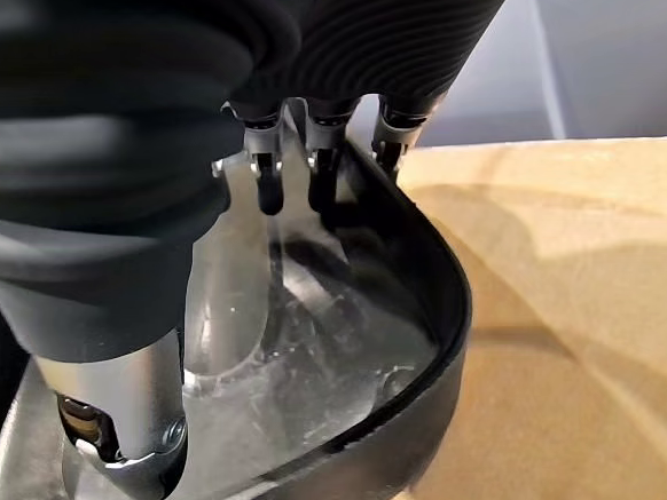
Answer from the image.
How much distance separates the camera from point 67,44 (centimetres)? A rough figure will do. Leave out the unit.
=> 4
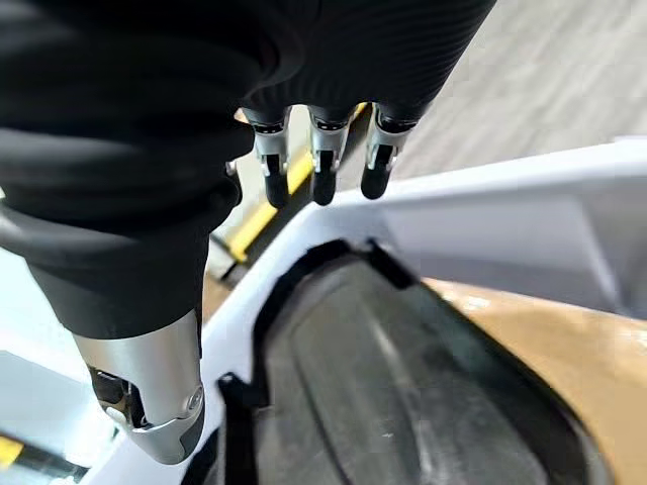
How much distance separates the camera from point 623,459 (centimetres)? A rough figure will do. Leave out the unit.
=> 12
